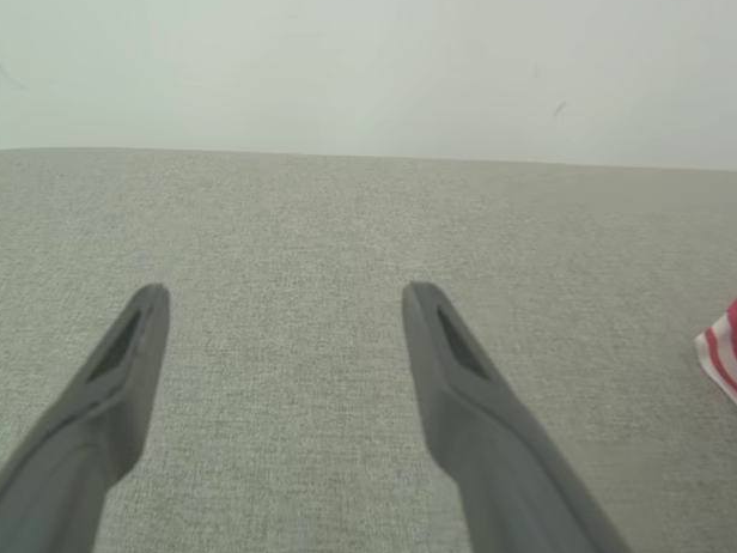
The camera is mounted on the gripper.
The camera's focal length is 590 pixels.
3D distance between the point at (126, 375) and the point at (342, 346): 187 millimeters
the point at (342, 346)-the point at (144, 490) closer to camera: The point at (144, 490)
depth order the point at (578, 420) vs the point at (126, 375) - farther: The point at (578, 420)
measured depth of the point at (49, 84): 580 millimeters
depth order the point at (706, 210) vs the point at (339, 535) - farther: The point at (706, 210)
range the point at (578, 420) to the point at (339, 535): 110 millimeters
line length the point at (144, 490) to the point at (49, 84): 543 millimeters
